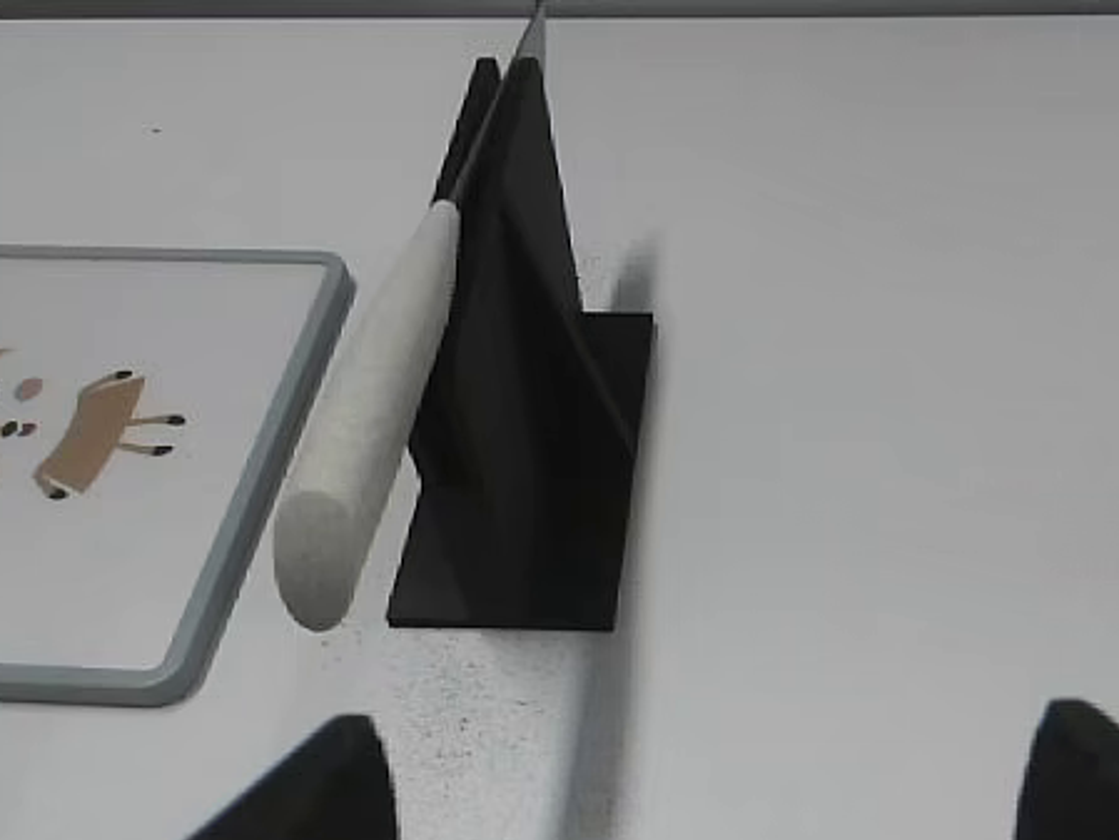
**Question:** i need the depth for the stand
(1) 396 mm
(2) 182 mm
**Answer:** 1

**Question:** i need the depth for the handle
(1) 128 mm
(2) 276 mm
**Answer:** 2

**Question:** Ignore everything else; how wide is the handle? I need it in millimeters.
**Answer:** 22 mm.

